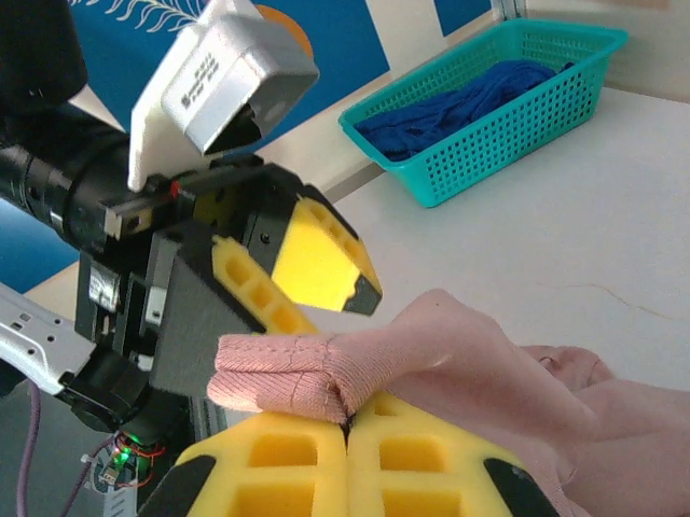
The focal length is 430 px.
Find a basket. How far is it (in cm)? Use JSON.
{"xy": [564, 101], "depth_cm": 55.0}
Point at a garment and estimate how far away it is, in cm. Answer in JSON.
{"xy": [403, 131], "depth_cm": 65.9}
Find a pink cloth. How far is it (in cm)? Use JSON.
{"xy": [602, 441], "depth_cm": 27.2}
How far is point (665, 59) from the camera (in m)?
0.541
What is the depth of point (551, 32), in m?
0.626
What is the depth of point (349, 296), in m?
0.205
